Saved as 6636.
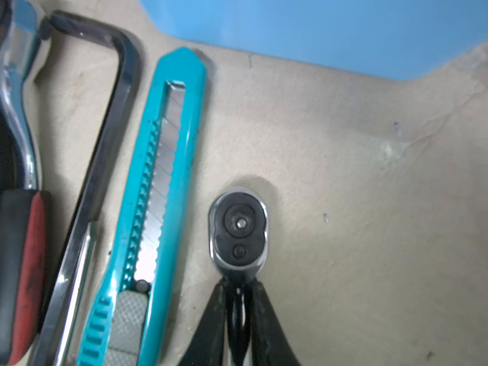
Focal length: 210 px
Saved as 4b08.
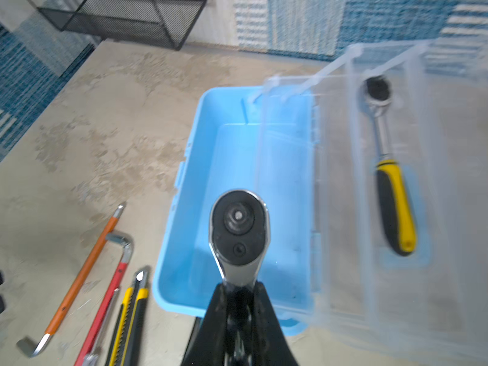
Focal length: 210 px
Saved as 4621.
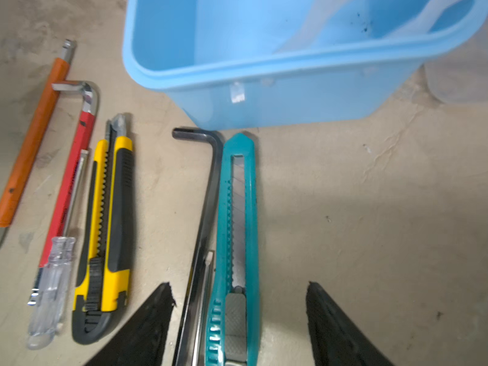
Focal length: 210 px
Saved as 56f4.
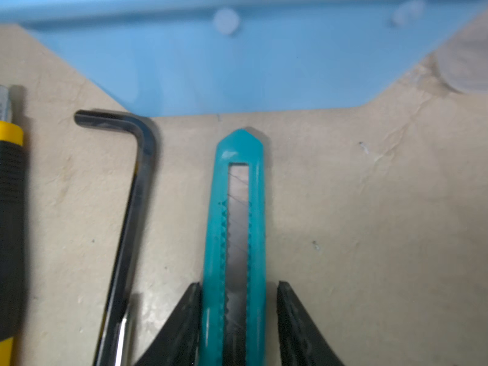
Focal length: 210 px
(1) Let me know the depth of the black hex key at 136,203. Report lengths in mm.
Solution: 100
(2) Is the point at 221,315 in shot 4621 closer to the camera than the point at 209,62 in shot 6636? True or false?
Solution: false
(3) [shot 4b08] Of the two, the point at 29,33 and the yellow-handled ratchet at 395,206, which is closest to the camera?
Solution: yellow-handled ratchet at 395,206
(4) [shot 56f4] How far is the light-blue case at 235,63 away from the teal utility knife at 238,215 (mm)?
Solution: 64
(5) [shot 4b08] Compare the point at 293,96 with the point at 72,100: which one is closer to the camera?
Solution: point at 293,96
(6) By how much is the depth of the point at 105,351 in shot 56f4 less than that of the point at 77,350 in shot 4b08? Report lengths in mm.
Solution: 171
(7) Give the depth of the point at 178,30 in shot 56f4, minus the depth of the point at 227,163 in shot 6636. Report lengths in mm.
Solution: -49
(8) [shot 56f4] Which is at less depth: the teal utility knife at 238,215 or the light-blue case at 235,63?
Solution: light-blue case
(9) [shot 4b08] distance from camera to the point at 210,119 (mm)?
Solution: 321
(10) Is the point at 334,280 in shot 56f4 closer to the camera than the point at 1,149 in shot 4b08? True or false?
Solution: true
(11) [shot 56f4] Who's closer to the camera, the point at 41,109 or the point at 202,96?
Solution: point at 202,96
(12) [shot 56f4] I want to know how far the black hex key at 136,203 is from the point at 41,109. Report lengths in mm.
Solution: 80
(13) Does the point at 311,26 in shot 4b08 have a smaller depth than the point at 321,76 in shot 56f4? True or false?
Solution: false
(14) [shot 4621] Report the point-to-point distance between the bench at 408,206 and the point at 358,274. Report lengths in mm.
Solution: 53
